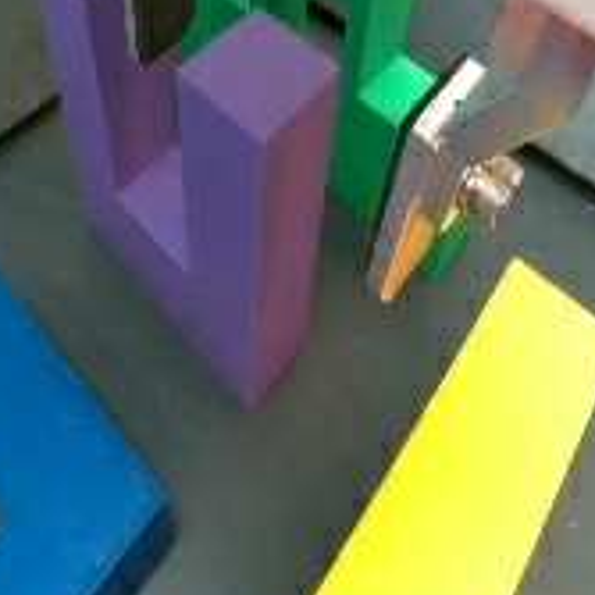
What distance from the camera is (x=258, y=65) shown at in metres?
0.138

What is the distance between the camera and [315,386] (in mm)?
214

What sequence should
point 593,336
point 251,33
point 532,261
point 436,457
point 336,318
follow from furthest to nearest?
point 532,261, point 336,318, point 593,336, point 436,457, point 251,33

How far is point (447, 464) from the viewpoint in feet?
0.541

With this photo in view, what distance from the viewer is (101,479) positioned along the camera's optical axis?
15.8cm

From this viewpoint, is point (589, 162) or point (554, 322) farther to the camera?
point (589, 162)

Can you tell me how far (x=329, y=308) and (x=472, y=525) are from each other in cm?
9.0

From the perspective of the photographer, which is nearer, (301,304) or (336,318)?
(301,304)

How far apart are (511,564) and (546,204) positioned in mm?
153

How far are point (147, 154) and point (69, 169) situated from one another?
0.069m

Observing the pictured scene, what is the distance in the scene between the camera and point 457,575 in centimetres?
15.2

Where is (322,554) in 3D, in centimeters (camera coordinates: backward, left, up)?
(-18.7, -0.7, -6.2)

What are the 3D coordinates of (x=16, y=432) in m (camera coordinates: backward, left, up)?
(-0.161, 0.085, -0.031)

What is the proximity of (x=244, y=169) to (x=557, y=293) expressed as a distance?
119 mm

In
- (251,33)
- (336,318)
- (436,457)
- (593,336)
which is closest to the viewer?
(251,33)

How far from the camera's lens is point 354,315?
23.0cm

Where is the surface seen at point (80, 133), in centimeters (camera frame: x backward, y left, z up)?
(-19.7, 8.0, 4.5)

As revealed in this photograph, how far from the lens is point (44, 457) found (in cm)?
15.9

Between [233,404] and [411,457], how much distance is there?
0.228ft

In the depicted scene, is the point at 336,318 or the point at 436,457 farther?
the point at 336,318

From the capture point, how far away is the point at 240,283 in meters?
0.164

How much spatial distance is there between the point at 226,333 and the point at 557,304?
109 millimetres

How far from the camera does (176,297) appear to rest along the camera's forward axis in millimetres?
203
